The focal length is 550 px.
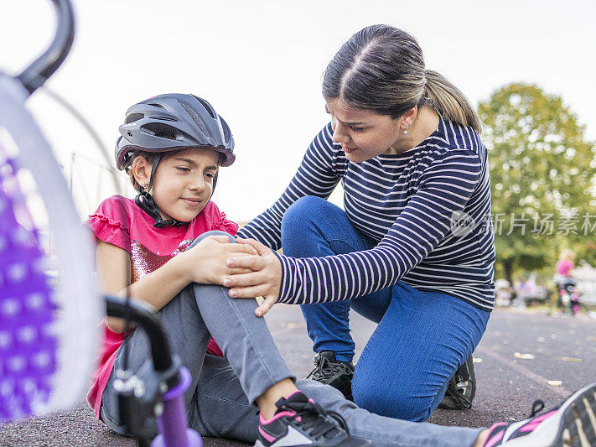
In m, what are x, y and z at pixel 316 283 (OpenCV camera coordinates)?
(0.06, 0.18, 1.68)

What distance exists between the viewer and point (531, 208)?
23.5 metres

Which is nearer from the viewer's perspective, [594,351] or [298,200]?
[298,200]

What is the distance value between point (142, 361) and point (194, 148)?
2.90 ft

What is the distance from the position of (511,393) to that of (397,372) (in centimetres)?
132

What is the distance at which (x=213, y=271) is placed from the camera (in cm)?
149

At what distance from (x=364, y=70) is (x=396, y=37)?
21cm

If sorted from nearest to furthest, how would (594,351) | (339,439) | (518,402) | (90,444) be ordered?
(339,439), (90,444), (518,402), (594,351)

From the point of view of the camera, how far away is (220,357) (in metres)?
2.02

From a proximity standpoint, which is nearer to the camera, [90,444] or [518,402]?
[90,444]

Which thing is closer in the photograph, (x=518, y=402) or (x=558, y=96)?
(x=518, y=402)

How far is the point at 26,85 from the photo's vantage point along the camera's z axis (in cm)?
81

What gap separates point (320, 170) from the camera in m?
2.54

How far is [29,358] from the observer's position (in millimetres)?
704

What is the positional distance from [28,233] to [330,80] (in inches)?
62.5

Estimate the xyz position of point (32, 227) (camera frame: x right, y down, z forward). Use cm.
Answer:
(-32, 1, 66)

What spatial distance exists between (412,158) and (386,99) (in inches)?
12.7

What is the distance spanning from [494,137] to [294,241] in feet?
81.9

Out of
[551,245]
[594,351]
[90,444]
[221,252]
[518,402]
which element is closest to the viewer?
[221,252]

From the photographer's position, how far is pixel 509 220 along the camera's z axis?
2353 centimetres

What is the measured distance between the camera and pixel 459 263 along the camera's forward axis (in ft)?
7.59

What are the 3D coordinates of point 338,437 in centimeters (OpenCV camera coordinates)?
(10, 51, 131)

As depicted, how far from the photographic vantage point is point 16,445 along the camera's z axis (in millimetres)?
1786
